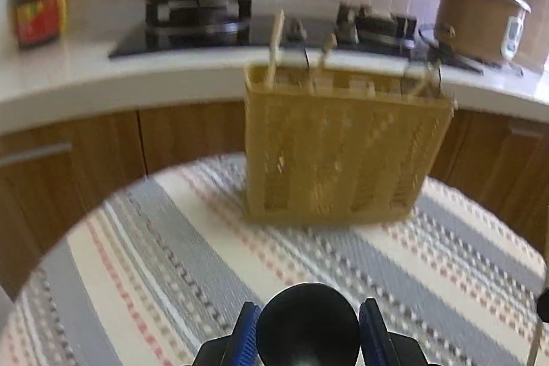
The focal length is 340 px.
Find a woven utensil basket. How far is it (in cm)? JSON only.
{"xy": [338, 146], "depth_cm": 28.6}
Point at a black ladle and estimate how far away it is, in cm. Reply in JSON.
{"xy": [307, 329], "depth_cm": 11.3}
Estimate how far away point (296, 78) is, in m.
0.300
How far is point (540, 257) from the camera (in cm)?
35.7
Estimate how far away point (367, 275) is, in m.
0.309
